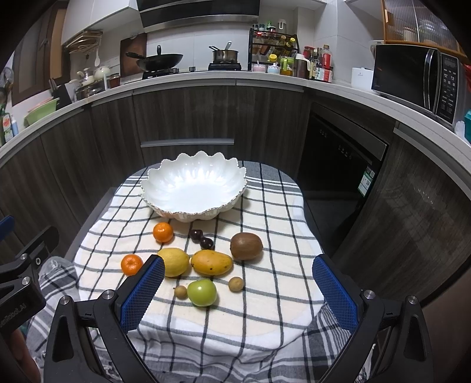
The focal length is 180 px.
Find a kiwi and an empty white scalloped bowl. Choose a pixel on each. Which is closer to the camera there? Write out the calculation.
Kiwi: pixel (246, 245), depth ≈ 32.9 cm
Empty white scalloped bowl: pixel (194, 188), depth ≈ 52.8 cm
Depths: 32.9 < 52.8
Closer to the camera: kiwi
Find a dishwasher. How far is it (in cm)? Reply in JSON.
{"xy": [341, 159], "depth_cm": 58.0}
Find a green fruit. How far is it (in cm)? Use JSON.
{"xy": [202, 292], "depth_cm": 25.3}
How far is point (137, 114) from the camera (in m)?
0.857
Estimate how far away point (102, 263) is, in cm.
30.7
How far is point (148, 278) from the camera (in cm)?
8.5
